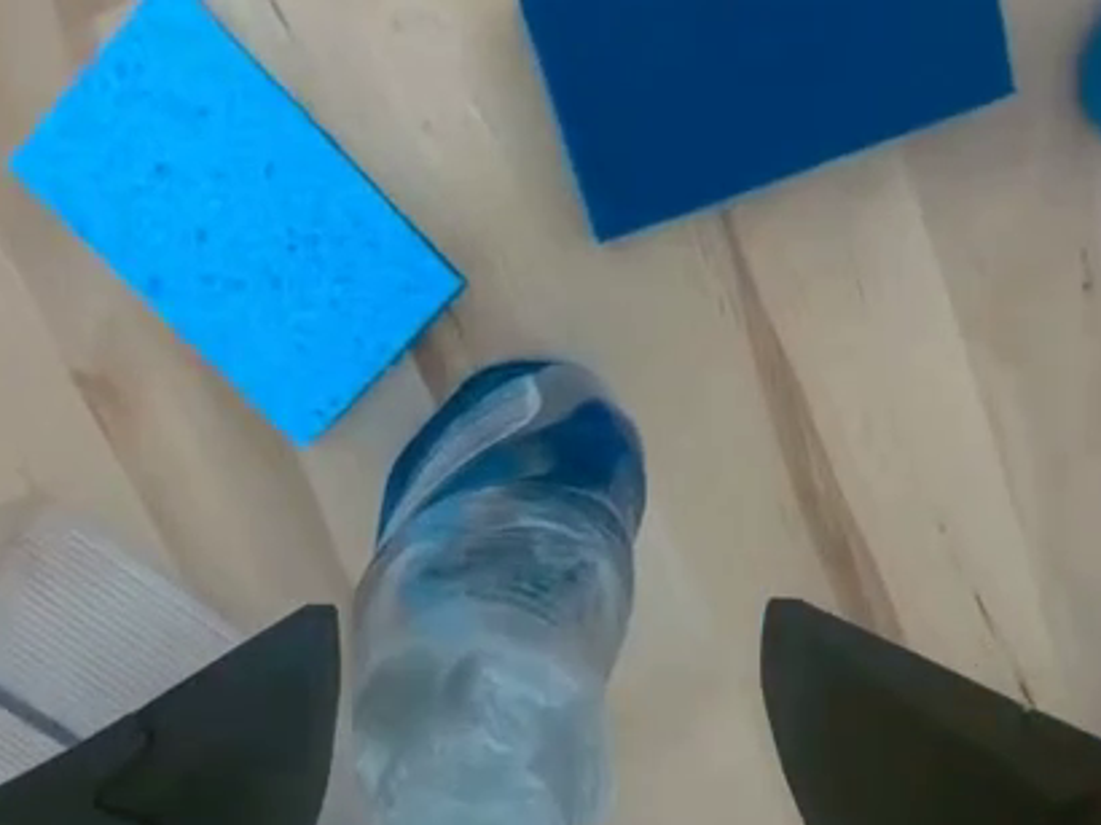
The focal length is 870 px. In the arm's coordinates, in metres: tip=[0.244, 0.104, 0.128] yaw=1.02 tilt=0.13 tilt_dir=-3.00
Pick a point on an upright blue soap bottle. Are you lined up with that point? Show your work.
Upright blue soap bottle: at (495, 659)
Where the gripper would land: (557, 636)
Error right in the picture ≈ -0.006 m
Error up in the picture ≈ 0.001 m
Picture right, in the arm's axes = (cos(yaw), sin(yaw)) = (cos(1.02), sin(1.02)) = (0.523, 0.852)
Picture up, in the arm's axes = (-sin(yaw), cos(yaw)) = (-0.852, 0.523)
Move = error right × picture right + error up × picture up = -0.006 × (0.523, 0.852) + 0.001 × (-0.852, 0.523) = (-0.004, -0.005) m
Goal = tip + move = (0.244, 0.104) + (-0.004, -0.005) = (0.240, 0.099) m
Distance to move = √((-0.004)² + (-0.005)²) = 0.006 m
Lined up (within 0.02 m)? 0.006 < 0.02, so yes
